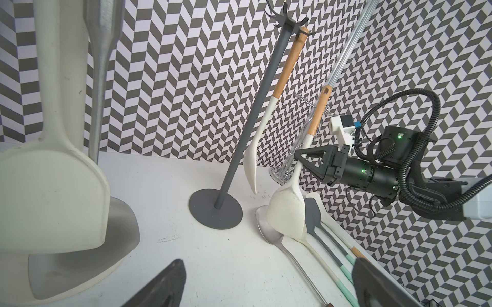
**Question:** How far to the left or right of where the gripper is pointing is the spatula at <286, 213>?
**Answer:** Best guess: 5.4 centimeters right.

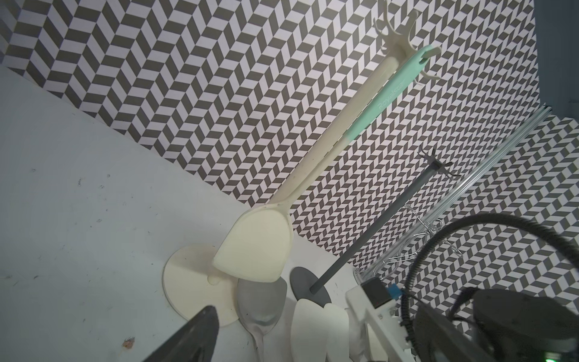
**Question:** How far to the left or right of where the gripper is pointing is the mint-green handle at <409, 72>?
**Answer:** Best guess: 10.5 centimeters right.

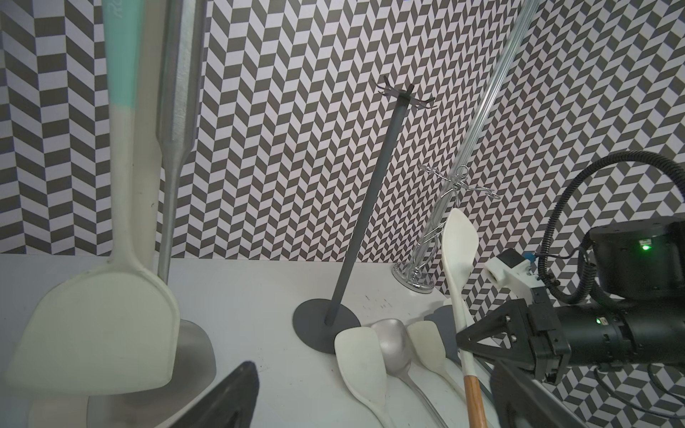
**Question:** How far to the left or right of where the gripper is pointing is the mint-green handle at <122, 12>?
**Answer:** Best guess: 13.1 centimeters left.

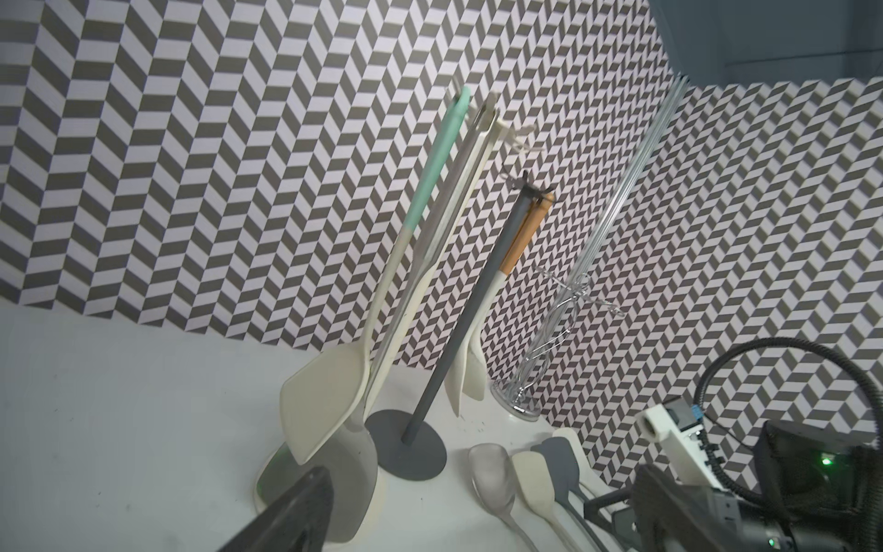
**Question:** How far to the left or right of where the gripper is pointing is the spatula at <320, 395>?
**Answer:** Best guess: 13.6 centimeters left.

